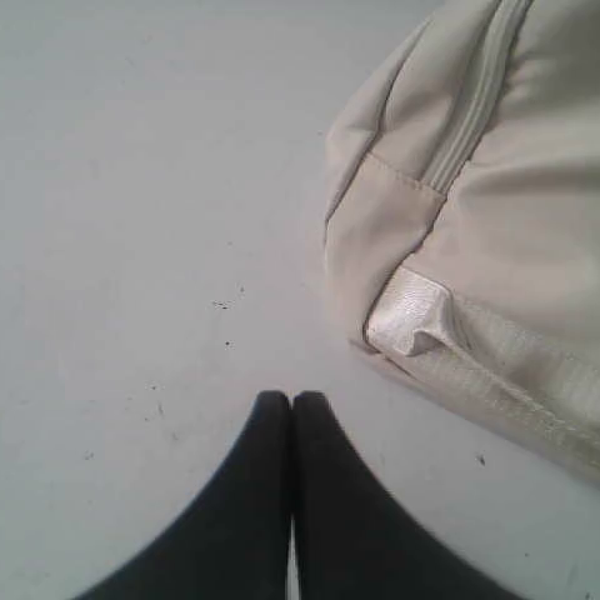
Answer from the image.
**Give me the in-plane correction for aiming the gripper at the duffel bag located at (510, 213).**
Right: 3.7 inches, then up: 0.2 inches.

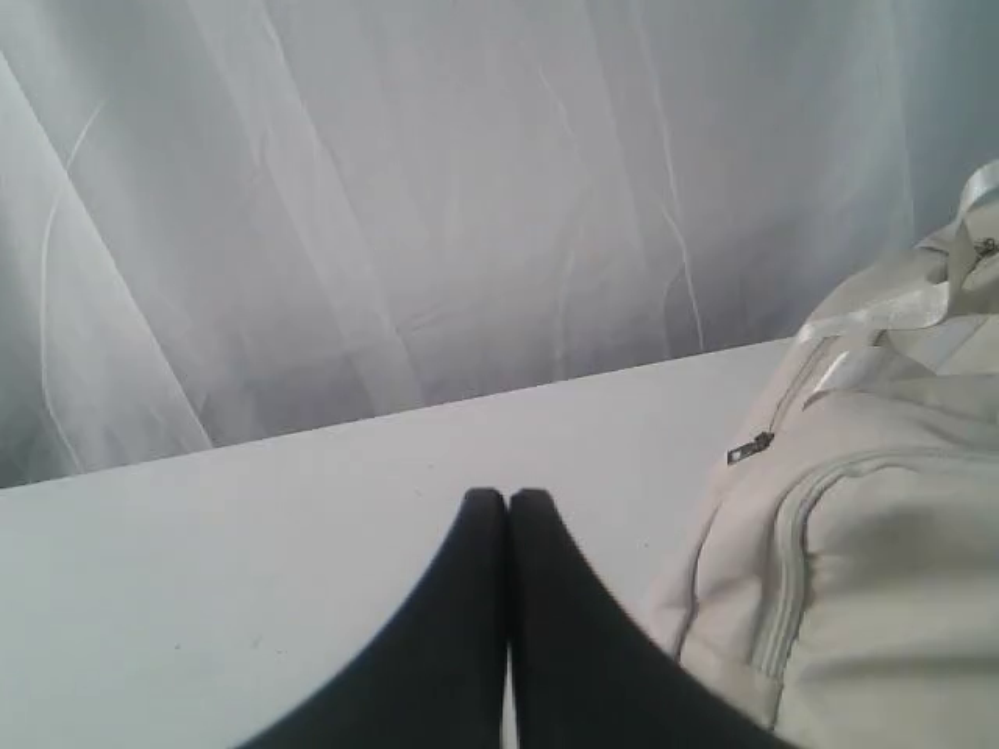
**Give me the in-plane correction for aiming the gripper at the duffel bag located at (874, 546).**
Right: 5.5 inches, then down: 4.0 inches.

